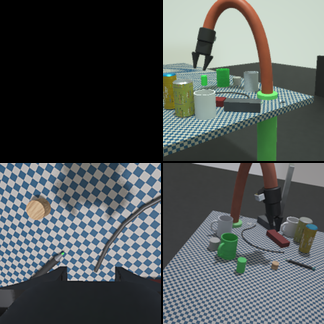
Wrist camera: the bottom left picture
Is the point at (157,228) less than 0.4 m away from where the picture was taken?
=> yes
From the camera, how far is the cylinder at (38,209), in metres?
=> about 0.243 m
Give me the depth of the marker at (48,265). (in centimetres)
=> about 29.1 cm
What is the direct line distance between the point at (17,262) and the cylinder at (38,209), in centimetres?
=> about 12.7 cm
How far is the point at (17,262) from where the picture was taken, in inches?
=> about 12.6 in
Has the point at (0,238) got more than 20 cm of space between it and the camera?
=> yes
